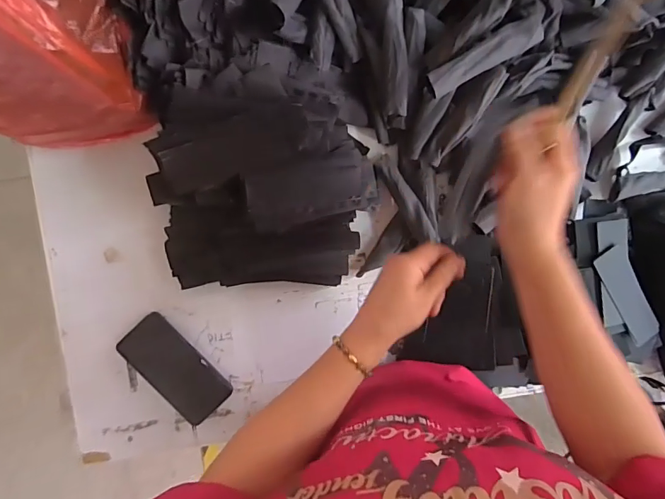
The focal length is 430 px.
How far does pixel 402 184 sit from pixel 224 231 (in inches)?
9.92

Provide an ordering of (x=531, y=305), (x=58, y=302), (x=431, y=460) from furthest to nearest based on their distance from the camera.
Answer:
(x=58, y=302) > (x=531, y=305) > (x=431, y=460)

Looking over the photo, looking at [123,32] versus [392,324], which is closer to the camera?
[392,324]

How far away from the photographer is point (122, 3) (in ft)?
1.63

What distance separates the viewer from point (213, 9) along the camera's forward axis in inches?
20.22

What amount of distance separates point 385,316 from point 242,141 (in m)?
0.28

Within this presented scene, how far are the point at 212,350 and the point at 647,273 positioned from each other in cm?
67.1

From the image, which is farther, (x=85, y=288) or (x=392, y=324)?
(x=85, y=288)

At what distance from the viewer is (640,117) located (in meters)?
0.60

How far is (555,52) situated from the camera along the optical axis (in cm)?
53.9

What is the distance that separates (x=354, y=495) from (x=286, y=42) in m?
0.50

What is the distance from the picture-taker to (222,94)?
0.53 m

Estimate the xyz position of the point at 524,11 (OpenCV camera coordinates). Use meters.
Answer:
(0.236, -0.291, 0.498)

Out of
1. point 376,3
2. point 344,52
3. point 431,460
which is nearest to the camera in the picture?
point 431,460

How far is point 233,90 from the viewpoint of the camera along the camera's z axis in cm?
53.2

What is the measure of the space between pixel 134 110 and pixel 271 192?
0.605 feet

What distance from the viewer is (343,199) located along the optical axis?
58.6 cm

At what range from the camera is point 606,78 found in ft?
1.91

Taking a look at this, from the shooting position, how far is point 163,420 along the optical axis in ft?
2.20

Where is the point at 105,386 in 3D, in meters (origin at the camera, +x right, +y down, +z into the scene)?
(-0.325, 0.197, 0.664)

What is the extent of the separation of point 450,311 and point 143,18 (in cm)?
53.8

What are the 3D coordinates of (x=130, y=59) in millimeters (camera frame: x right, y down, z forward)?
(-234, -223, 523)

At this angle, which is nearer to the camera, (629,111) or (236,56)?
(236,56)
